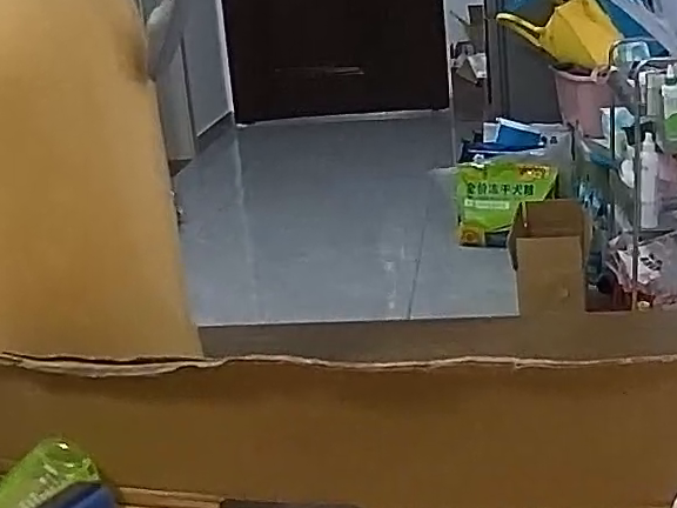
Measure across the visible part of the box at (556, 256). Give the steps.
True span ~ 17.6 cm
Endpoints: (512, 259), (587, 255)
Span in the image = sqrt((587 - 512)**2 + (259 - 255)**2) = 75 px
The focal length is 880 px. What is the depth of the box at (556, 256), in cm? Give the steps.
Depth = focal length * true span / span in the image = 880 * 17.6 / 75 = 206.5 cm
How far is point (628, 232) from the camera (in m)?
2.005
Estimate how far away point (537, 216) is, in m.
2.188
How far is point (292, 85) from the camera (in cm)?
449.4
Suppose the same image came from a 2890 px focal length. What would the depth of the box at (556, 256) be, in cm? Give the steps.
Depth = focal length * true span / span in the image = 2890 * 17.6 / 75 = 678.2 cm
